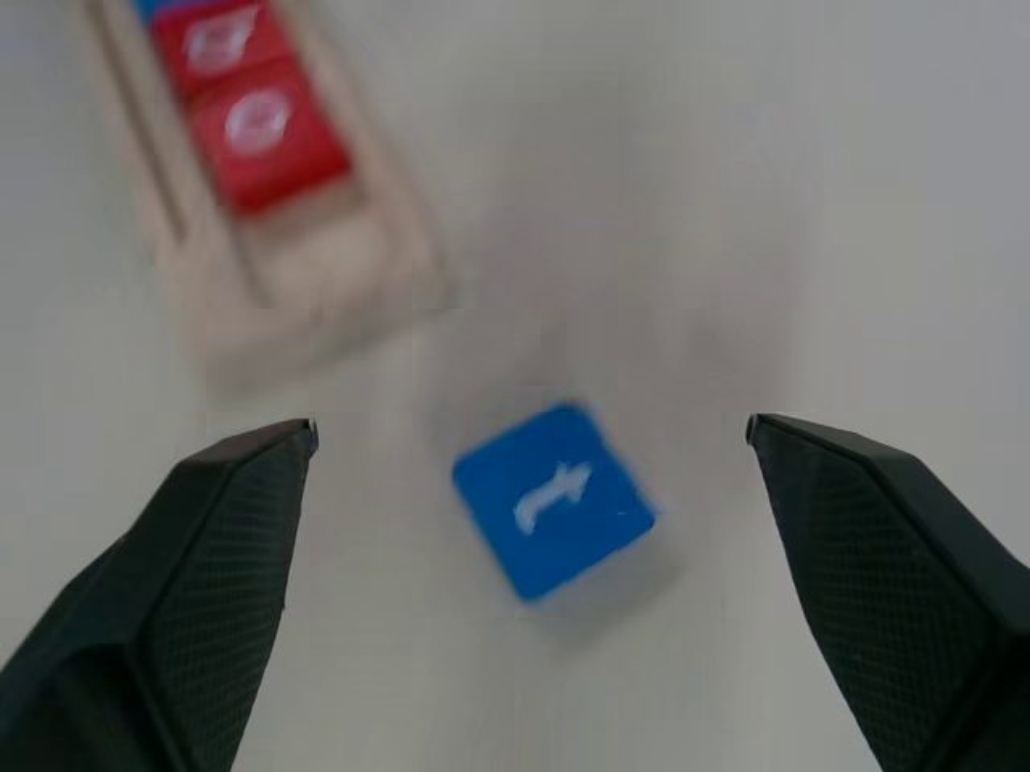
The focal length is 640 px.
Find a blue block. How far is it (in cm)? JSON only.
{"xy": [556, 505], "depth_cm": 12.6}
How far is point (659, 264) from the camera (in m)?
0.158
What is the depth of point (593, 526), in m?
0.125
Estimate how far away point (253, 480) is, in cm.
7.8
